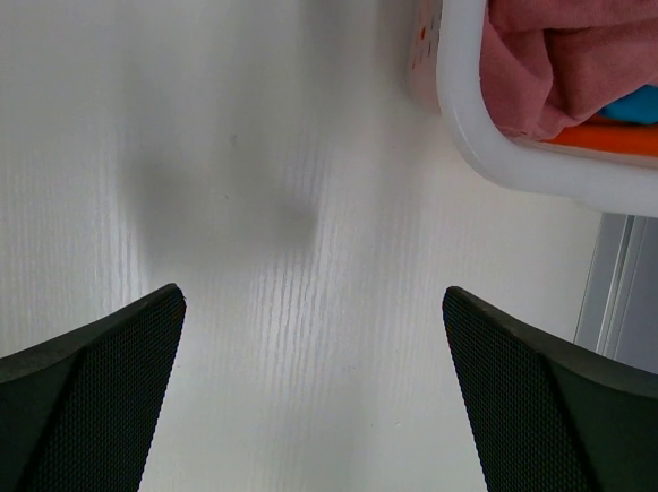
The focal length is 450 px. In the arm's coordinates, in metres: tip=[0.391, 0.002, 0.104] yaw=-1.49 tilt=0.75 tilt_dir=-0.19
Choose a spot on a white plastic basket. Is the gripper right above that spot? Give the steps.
White plastic basket: at (623, 184)
Spot straight below the gripper: (272, 250)
Gap right in the image ≈ 0.106 m
Gap up in the image ≈ 0.038 m
Image right, in the arm's axes = (cos(yaw), sin(yaw)) = (cos(-1.49), sin(-1.49)) = (0.081, -0.997)
Image up, in the arm's axes = (-sin(yaw), cos(yaw)) = (0.997, 0.081)
Move = gap right * image right + gap up * image up = 0.106 * (0.081, -0.997) + 0.038 * (0.997, 0.081) = (0.046, -0.103) m
New position = tip + move = (0.391, 0.002) + (0.046, -0.103) = (0.437, -0.101) m
Length of the move = sqrt(0.046^2 + (-0.103)^2) = 0.113 m
Lined up (within 0.02 m)? 0.113 >= 0.02, so no
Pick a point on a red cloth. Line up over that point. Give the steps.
Red cloth: at (574, 39)
Spot straight below the gripper: (272, 250)
Gap right in the image ≈ 0.083 m
Gap up in the image ≈ 0.085 m
Image right, in the arm's axes = (cos(yaw), sin(yaw)) = (cos(-1.49), sin(-1.49)) = (0.081, -0.997)
Image up, in the arm's axes = (-sin(yaw), cos(yaw)) = (0.997, 0.081)
Move = gap right * image right + gap up * image up = 0.083 * (0.081, -0.997) + 0.085 * (0.997, 0.081) = (0.091, -0.076) m
New position = tip + move = (0.391, 0.002) + (0.091, -0.076) = (0.482, -0.074) m
Length of the move = sqrt(0.091^2 + (-0.076)^2) = 0.119 m
Lined up already (within 0.02 m)? 0.119 >= 0.02, so no
